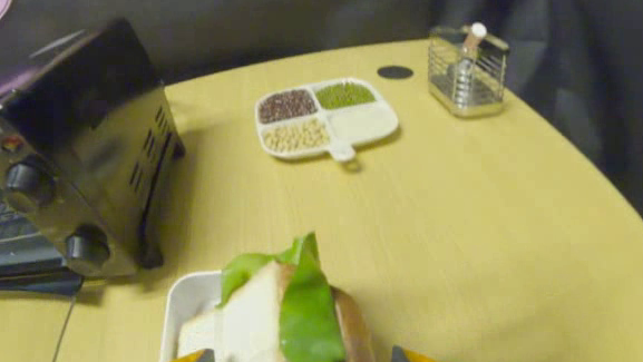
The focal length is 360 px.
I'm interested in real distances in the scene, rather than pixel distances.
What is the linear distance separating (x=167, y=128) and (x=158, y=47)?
313 mm

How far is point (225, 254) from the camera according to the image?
11.27 inches

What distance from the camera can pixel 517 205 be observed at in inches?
11.24

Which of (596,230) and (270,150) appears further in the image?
(270,150)

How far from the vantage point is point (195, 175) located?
0.376 metres

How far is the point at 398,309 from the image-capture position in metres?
0.230

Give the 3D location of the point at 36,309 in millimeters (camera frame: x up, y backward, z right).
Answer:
(-129, -243, -267)

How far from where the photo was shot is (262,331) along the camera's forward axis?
0.443ft

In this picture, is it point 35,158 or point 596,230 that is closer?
point 35,158

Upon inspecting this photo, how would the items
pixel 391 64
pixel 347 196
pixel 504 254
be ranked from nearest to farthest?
pixel 504 254 < pixel 347 196 < pixel 391 64

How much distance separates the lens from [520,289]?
225 millimetres

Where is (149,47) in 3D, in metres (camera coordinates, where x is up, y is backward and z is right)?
(0.289, -0.578, -0.309)

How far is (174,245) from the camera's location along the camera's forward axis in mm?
302

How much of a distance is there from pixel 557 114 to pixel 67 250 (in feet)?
2.782

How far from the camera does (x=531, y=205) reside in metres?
0.283

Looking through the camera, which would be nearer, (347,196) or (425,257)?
(425,257)

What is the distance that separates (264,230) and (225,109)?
0.851ft

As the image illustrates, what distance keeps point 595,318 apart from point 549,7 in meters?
0.678

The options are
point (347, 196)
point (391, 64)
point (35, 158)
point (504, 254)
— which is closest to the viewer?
point (35, 158)

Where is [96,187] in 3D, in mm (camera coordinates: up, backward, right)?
(-2, -222, -157)

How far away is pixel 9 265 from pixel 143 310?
162 millimetres

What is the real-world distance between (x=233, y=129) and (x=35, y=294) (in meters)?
0.315

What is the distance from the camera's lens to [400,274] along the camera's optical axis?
0.826 feet
